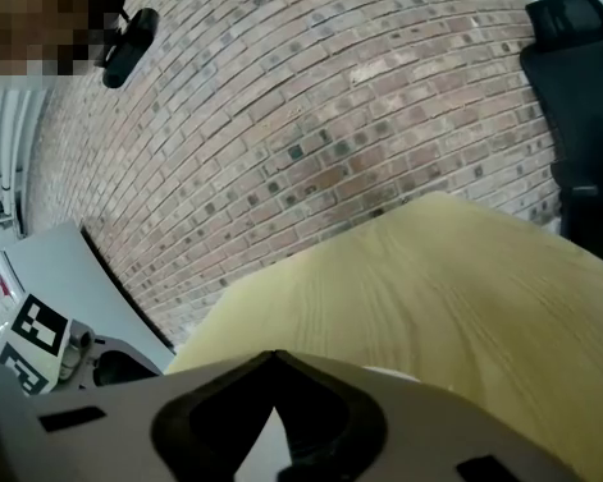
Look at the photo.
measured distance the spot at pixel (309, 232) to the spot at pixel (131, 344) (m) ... 1.355
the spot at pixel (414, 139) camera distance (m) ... 0.533
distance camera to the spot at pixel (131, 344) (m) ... 0.869
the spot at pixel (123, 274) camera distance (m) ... 0.929
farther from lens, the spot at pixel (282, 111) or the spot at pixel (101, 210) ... spot at pixel (101, 210)
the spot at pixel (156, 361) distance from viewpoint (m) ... 0.981
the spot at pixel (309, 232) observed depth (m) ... 0.688
